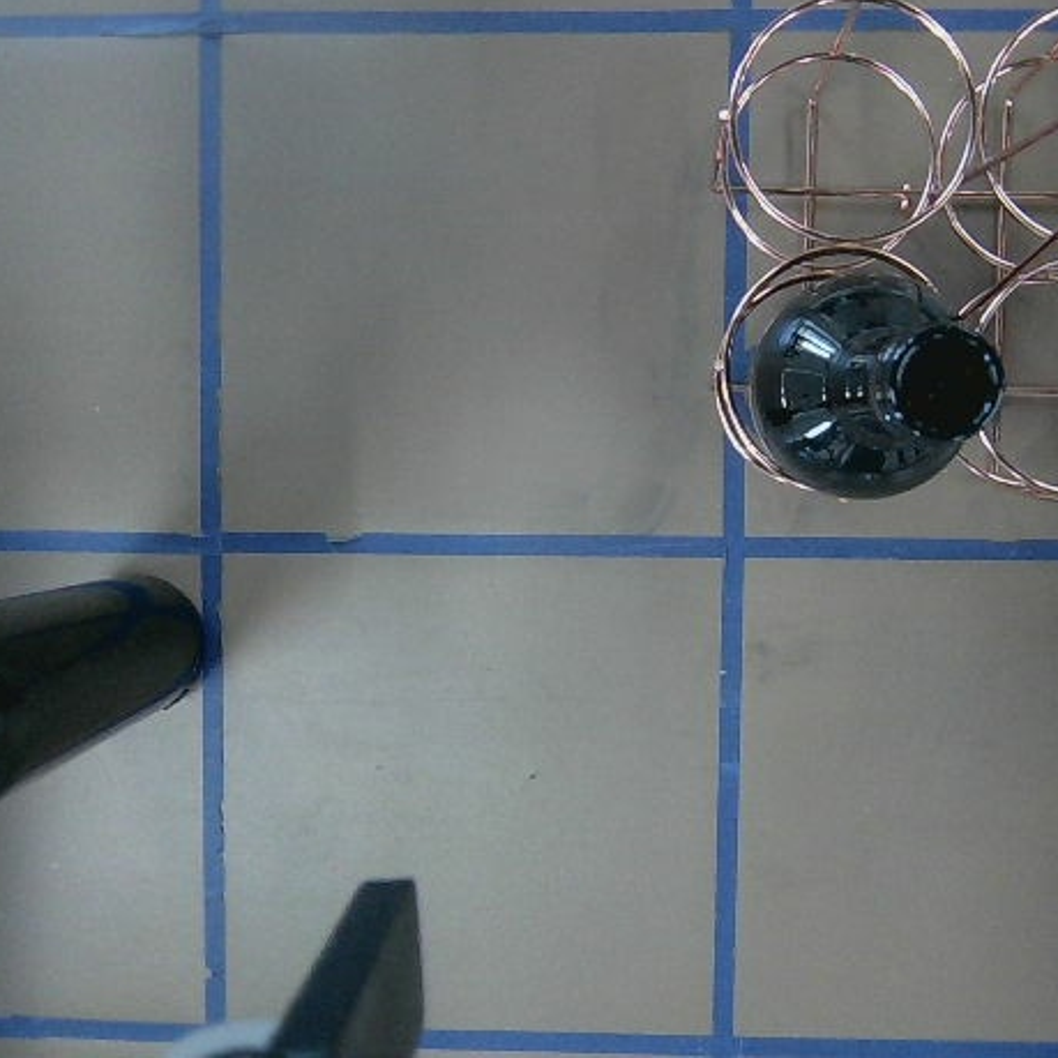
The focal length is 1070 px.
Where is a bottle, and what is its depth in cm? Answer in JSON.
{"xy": [870, 388], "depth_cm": 26.0}
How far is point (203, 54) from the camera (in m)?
0.488
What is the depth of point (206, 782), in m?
0.508
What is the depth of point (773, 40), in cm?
48.1
